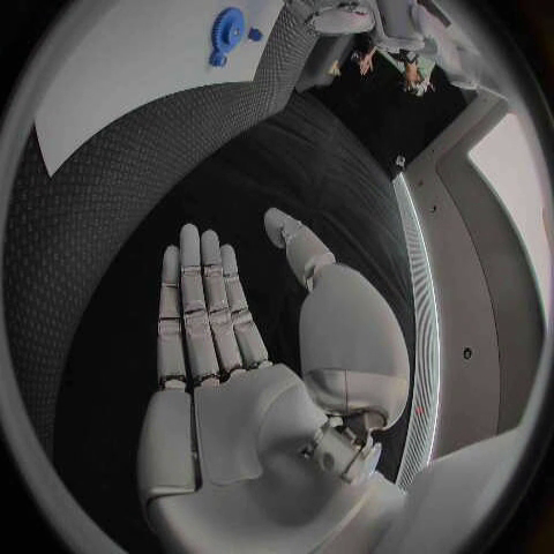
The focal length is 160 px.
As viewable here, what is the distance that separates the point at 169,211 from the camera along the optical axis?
0.249 metres

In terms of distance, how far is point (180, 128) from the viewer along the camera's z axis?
18.1 cm

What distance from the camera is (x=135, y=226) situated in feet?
0.647

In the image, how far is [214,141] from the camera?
29.2 cm

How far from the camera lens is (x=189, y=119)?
0.185 meters

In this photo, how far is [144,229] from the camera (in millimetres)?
217

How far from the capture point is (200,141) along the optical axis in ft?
0.810

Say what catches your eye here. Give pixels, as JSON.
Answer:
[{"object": "gear", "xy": [227, 22]}]

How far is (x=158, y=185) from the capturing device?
0.207 m
